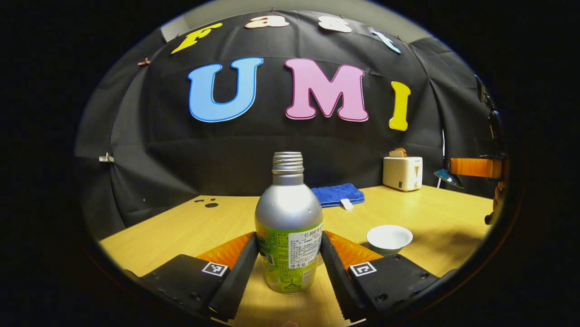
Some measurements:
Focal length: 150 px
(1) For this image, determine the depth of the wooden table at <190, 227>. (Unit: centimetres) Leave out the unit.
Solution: 27
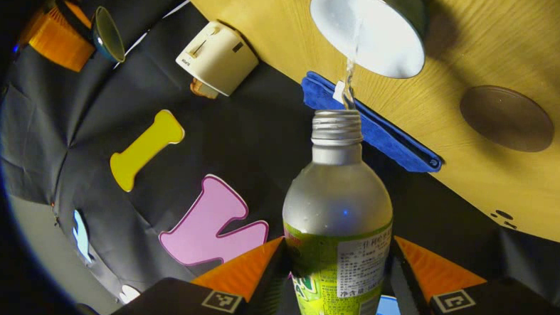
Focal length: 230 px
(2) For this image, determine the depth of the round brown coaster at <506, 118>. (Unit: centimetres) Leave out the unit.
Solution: 14
